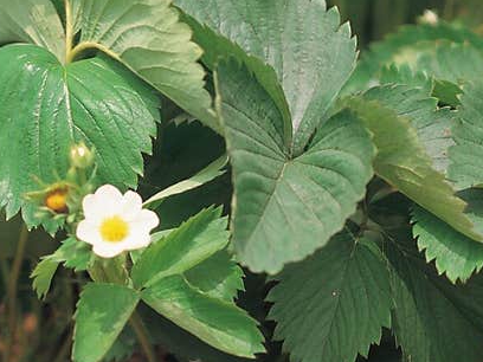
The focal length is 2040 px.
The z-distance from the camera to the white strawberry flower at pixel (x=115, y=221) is 68.9 centimeters.
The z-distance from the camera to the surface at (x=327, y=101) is 72.6 centimeters.
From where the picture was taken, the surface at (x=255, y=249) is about 67.4 centimeters away.
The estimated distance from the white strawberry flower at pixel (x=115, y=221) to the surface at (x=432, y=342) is 14.2 centimeters.
